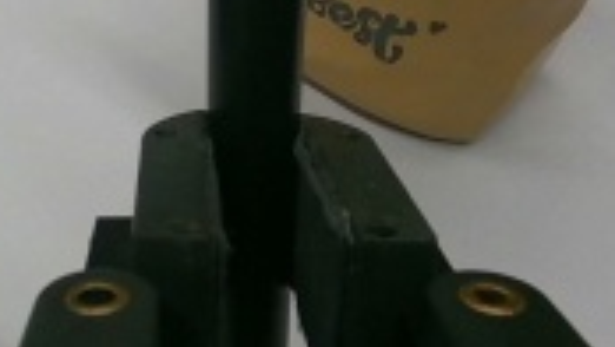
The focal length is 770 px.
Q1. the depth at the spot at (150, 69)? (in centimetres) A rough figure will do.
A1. 20

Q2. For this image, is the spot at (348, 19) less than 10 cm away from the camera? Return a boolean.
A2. false

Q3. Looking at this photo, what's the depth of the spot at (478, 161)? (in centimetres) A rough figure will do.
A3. 20

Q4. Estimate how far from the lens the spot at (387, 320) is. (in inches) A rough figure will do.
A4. 3

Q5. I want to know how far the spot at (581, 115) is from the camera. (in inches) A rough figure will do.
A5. 9

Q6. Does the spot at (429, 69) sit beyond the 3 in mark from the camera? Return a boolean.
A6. true

